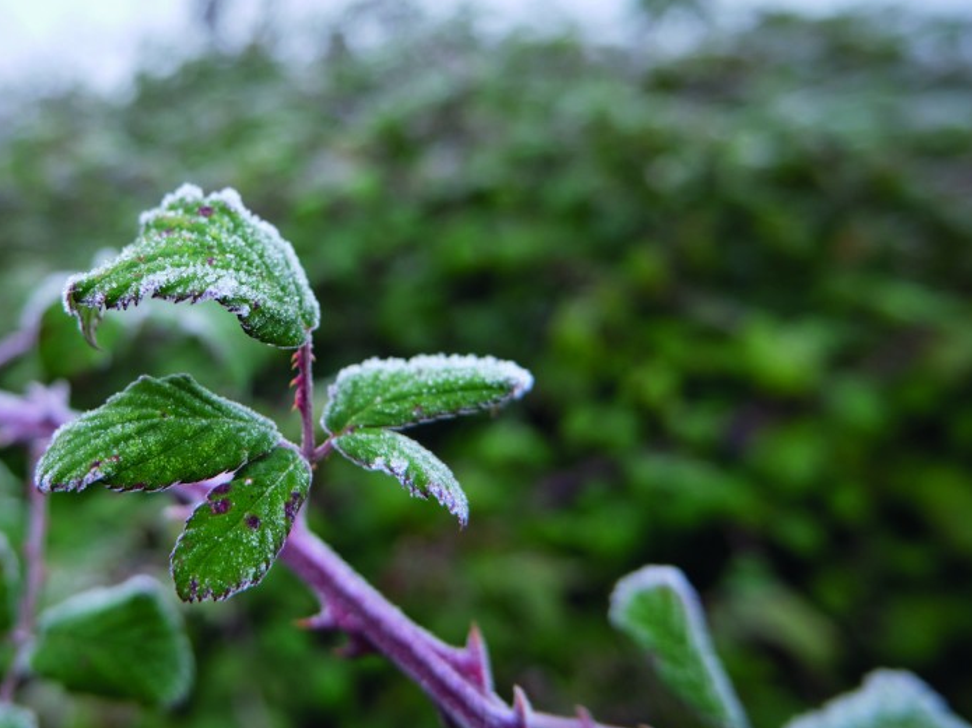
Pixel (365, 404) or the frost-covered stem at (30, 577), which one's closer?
pixel (365, 404)

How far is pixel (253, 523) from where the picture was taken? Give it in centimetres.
around 10.8 centimetres

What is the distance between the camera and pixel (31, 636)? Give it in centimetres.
around 18.2 centimetres

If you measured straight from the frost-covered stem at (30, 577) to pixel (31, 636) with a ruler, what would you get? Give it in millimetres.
around 13 millimetres

